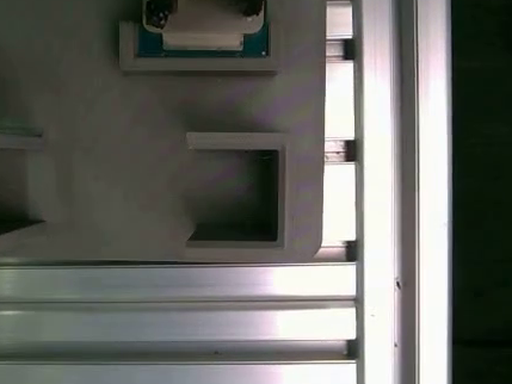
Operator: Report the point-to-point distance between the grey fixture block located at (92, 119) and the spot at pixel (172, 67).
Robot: 0.039 meters
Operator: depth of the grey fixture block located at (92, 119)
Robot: 0.181 meters
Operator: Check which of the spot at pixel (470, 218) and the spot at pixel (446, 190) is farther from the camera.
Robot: the spot at pixel (470, 218)
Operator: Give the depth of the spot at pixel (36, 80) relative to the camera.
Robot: 0.179 meters
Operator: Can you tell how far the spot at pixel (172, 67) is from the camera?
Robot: 0.168 meters
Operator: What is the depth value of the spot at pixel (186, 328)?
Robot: 0.192 meters
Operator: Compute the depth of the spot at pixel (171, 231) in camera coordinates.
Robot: 0.184 meters
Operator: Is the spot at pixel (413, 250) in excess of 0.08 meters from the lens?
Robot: yep
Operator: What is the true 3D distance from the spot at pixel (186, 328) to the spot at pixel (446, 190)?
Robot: 0.118 meters
